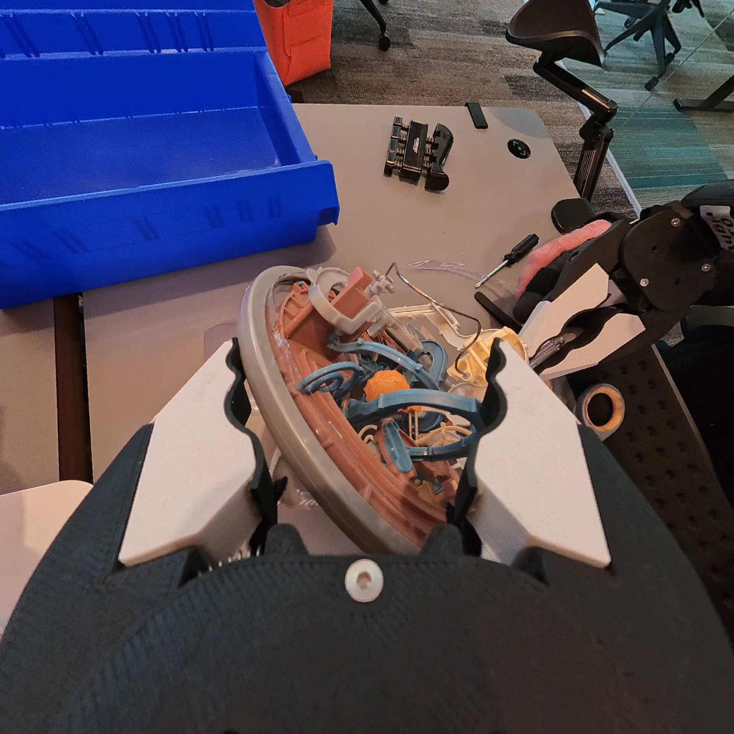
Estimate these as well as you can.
Prompt: Camera distance of the surface at <192, 459>?
Response: 74 mm

Prompt: When you look at this photo, can you tell me which of the two, the surface at <573, 137> or the surface at <366, 251>, is positioned farther away from the camera that took it?
Response: the surface at <573, 137>

Prompt: When you look at this picture and think about how far things are from the camera, which would you say is nearer, the surface at <90, 215> or the surface at <350, 265>?
Response: the surface at <90, 215>

Prompt: what depth is the surface at <592, 518> at
Response: 62 mm

Prompt: How far apart are the surface at <573, 137> and the surface at <350, 265> in real space, point to point?
Response: 2153 mm

Prompt: What distance separates the surface at <86, 74> from the camera?
Response: 276 mm

Prompt: How much distance lies between the surface at <592, 518> and the surface at <86, 74>, point to point?
Response: 468 mm

Prompt: What's the distance between the surface at <366, 251> and the surface at <192, 459>?
Response: 297 mm

